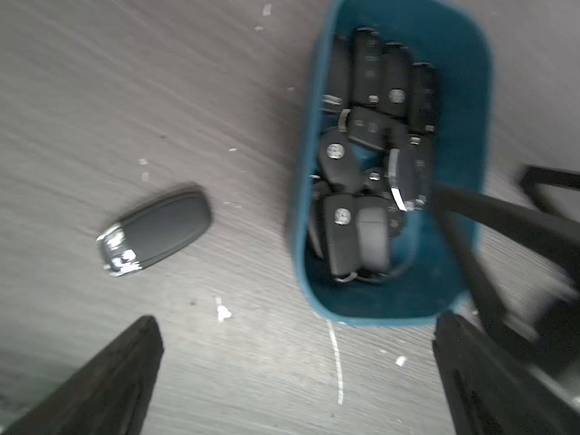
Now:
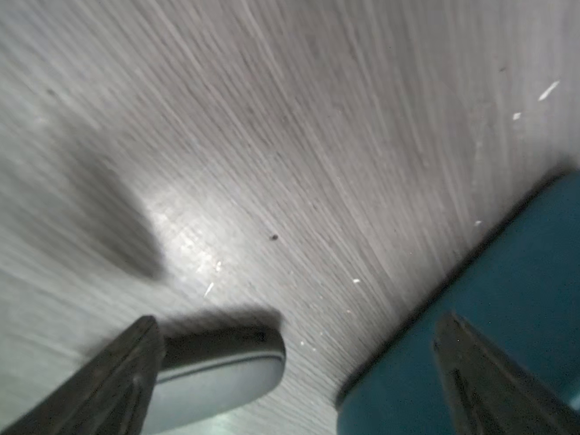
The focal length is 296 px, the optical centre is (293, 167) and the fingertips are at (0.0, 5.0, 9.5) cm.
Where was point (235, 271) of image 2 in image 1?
[153, 161]
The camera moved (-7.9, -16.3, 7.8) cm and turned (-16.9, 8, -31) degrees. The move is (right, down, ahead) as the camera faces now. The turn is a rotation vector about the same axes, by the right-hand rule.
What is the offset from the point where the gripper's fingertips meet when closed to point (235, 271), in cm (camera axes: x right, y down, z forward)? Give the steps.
In image 1: (153, 161)
Lens distortion: small
Corrected for the turn = (153, 161) rotated by (16.9, -8, 31) degrees = (137, -29)
Shift in y = -29 - 271 = -300 px
Pixels from centre = -29 - 167 = -196 px
Depth = (focal length * move down - pixels from centre * move ahead) / shift = (296 * (-16.3) - (-196) * 7.8) / (-300) = (-4824.8 - (-1528.8)) / (-300) = -3296 / (-300) = 11.0 cm
Right of the camera: about -2.2 cm
Down from the camera: about 3.6 cm
From the fingertips = (right, down, depth) - fingertips = (-2.2, 3.6, 11.0) - (0.0, 5.0, 9.5) = (-2.2, -1.4, 1.5) cm
Would the fingertips close on that exact spot? no
